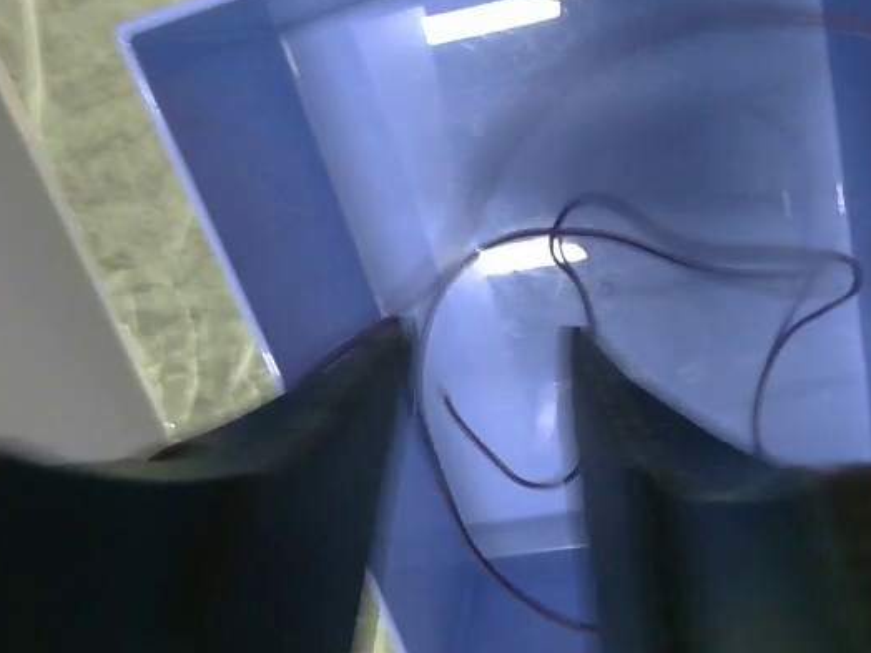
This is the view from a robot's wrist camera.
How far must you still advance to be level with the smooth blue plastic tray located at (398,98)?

around 3.5 inches

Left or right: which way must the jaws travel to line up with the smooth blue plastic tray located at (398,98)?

left

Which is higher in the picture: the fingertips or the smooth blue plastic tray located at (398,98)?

the smooth blue plastic tray located at (398,98)

